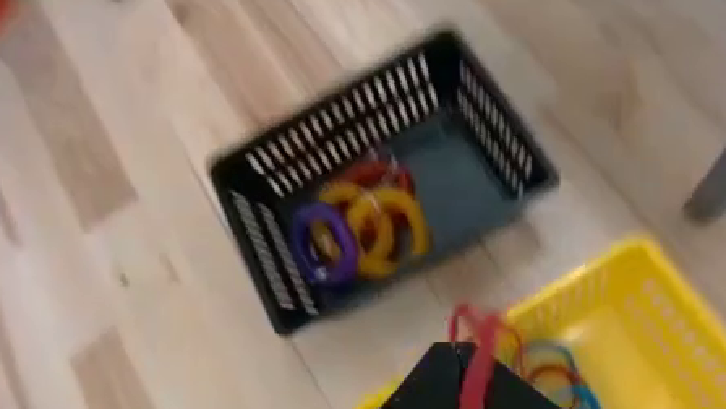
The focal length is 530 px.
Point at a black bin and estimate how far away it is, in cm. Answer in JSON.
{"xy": [423, 111], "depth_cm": 32.0}
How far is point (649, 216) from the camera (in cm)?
28.9
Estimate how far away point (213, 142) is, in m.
0.36
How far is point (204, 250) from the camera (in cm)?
33.9
